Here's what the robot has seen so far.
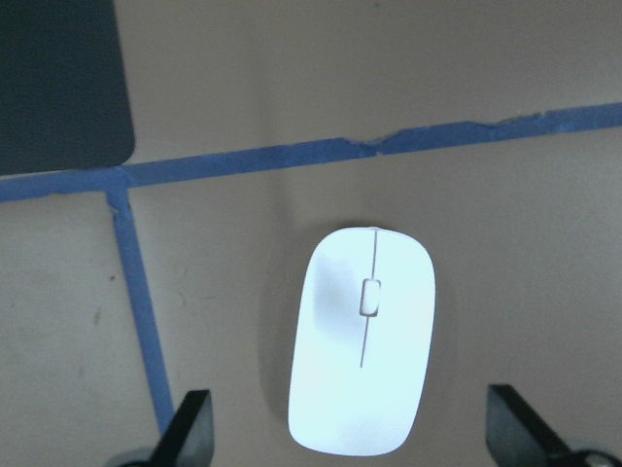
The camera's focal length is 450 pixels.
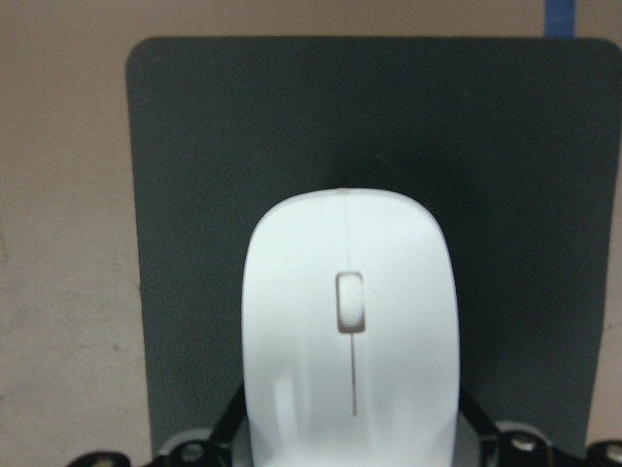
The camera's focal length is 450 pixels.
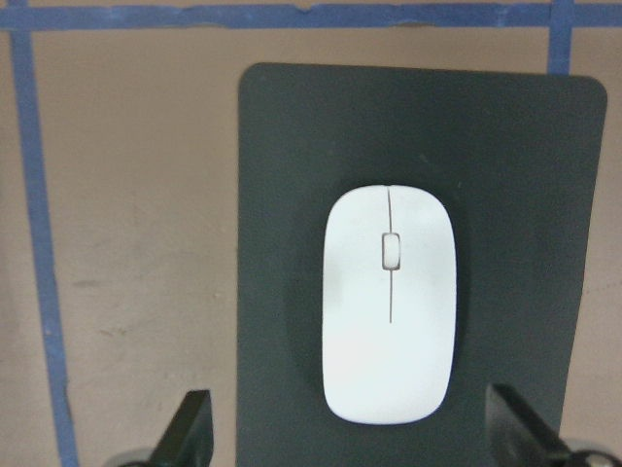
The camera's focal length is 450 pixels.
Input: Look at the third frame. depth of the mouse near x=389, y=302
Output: approx. 19.5 cm
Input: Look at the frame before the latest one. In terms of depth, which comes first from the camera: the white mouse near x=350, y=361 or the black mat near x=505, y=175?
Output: the white mouse
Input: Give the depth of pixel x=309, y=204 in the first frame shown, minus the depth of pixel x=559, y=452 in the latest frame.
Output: 9.0 cm
